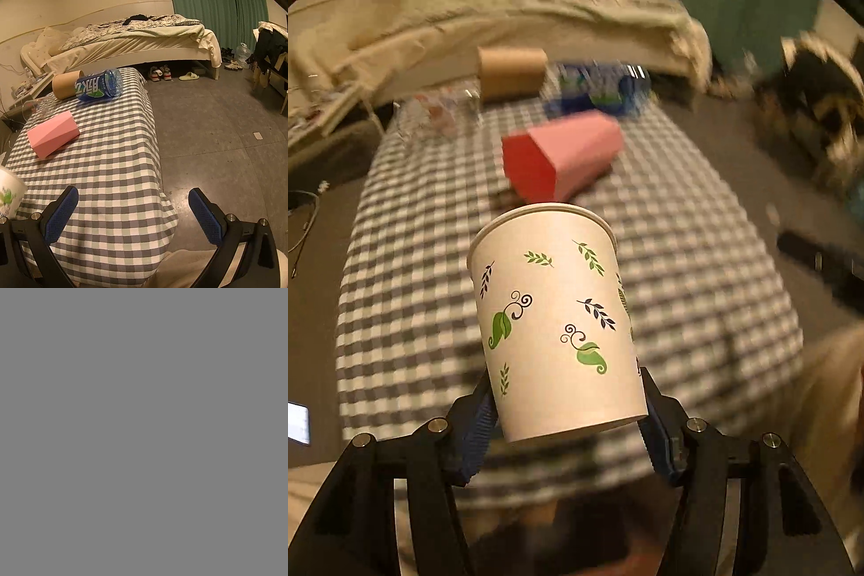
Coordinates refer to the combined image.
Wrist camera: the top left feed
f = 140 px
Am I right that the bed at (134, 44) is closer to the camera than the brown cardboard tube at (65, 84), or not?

No.

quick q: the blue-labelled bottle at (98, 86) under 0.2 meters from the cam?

No.

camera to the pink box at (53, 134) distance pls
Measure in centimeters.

Around 20.1 centimeters.

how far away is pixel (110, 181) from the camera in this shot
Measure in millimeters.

Around 179 millimeters.

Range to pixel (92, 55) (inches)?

Around 43.3 inches.

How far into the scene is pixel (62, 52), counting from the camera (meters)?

Around 1.122 meters.

